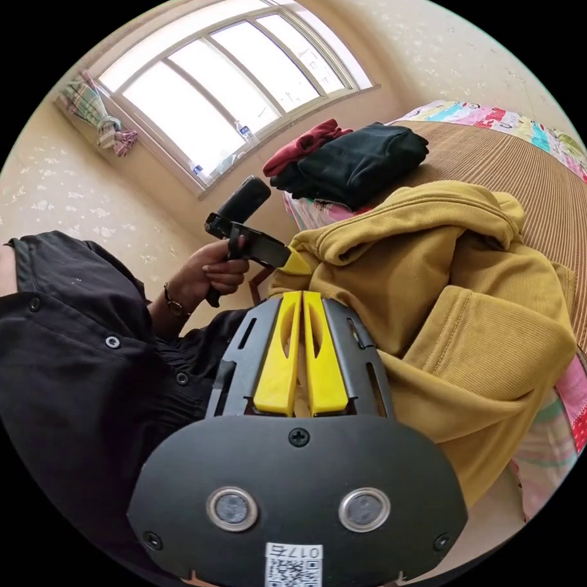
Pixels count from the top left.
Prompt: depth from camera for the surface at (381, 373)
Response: 2.6 in

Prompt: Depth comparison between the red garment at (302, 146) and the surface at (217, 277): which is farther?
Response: The red garment at (302, 146)

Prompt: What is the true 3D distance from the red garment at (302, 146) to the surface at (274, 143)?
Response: 34.4 in

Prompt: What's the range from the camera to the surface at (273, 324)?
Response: 3.6 in

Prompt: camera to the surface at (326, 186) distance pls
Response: 16.5 in

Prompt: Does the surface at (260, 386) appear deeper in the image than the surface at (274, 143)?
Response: Nope

